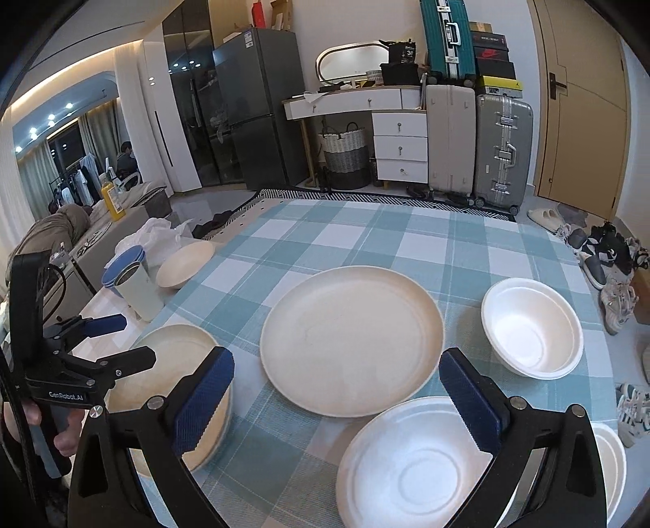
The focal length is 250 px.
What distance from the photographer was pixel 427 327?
0.275 metres

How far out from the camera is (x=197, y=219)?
2086 millimetres

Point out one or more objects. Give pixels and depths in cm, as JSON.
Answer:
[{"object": "fridge", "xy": [255, 110], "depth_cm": 163.1}]

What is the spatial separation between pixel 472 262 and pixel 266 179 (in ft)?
7.045

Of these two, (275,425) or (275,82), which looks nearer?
(275,425)

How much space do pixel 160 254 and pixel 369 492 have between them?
874 mm

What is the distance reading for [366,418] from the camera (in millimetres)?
217

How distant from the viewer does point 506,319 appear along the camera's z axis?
26.0 centimetres

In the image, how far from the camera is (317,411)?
0.670ft

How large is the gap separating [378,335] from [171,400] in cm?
25.2

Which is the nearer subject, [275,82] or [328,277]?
[328,277]

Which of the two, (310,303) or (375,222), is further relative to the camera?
(375,222)

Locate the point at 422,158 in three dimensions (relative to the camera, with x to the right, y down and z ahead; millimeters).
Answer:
(577, -817, 1459)

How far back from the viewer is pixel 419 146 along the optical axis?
1.409 m

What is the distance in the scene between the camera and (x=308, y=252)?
1.456 ft

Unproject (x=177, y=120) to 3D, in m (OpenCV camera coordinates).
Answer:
(-1.921, -1.937, 2.073)

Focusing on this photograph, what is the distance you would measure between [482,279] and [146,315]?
2.304 feet

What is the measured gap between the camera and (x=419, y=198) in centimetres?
163.4
